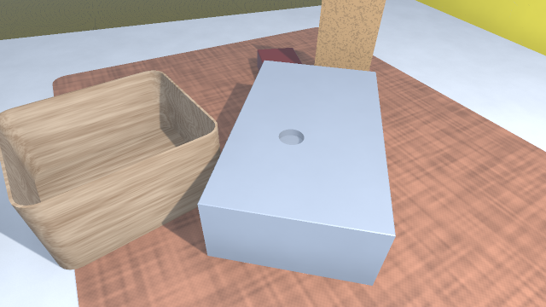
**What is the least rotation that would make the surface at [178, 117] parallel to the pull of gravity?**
Around 0 degrees

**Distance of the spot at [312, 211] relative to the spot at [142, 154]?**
Around 20 cm

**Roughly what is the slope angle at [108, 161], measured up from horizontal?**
Around 0 degrees

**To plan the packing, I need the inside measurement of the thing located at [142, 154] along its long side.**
Around 13 cm

